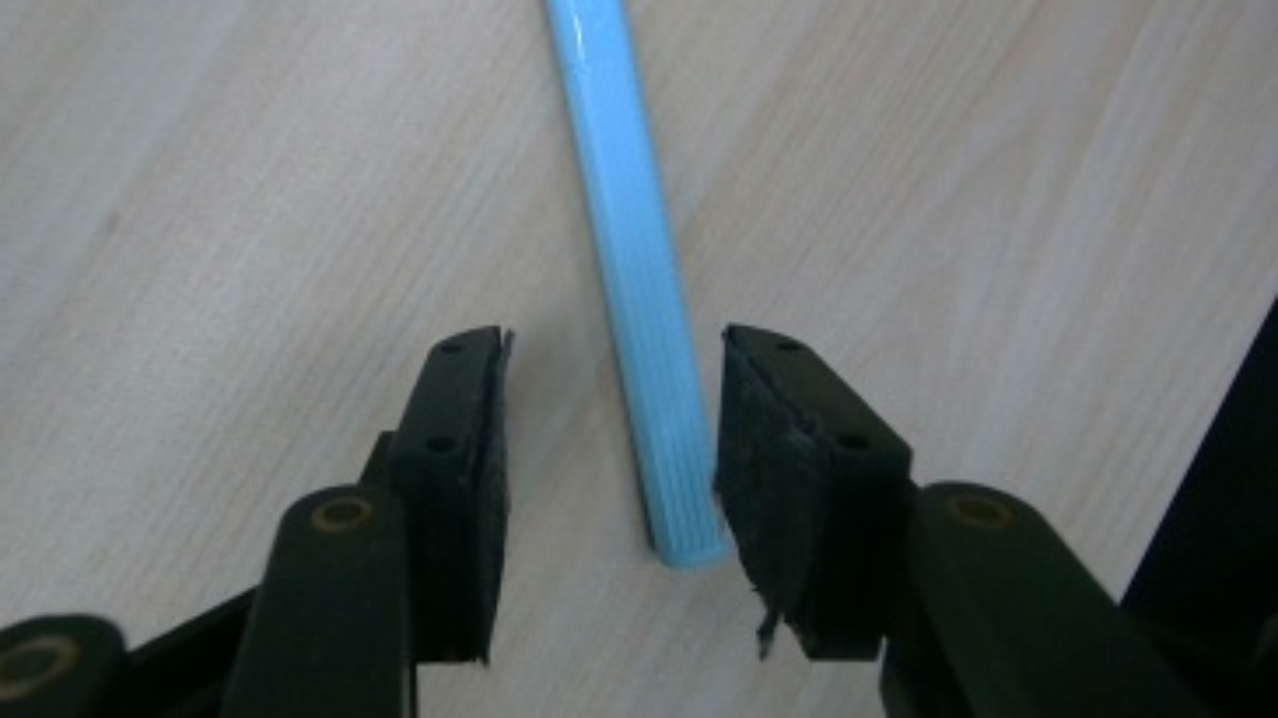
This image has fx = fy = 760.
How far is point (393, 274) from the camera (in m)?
0.13
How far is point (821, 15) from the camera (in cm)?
13.9
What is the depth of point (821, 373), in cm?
8.5
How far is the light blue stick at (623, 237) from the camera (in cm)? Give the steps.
Real span ≈ 1.2 cm
Endpoints: (597, 243), (666, 229)
Span in the image = √((666 - 597)² + (243 - 229)²) = 70 px
Distance from the camera = focal length × real span / span in the image = 760 × 1.2 / 70 = 13.0 cm
